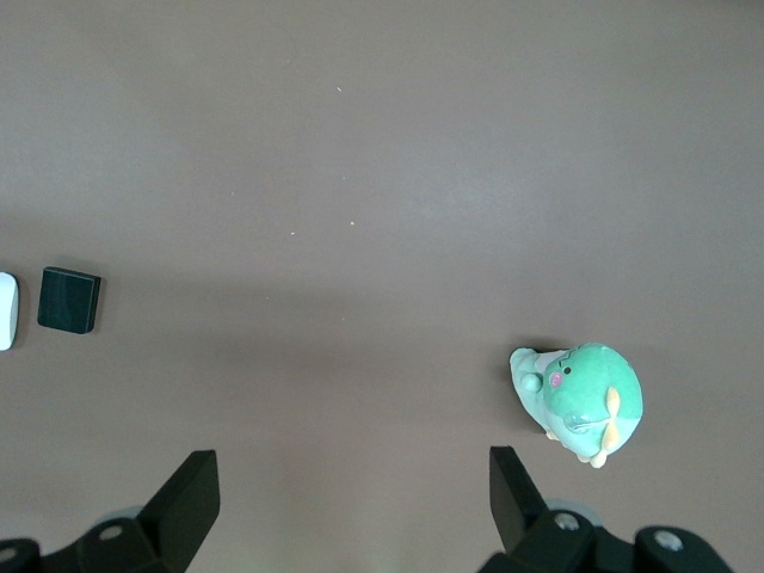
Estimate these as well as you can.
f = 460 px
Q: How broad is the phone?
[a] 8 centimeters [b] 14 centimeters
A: [a] 8 centimeters
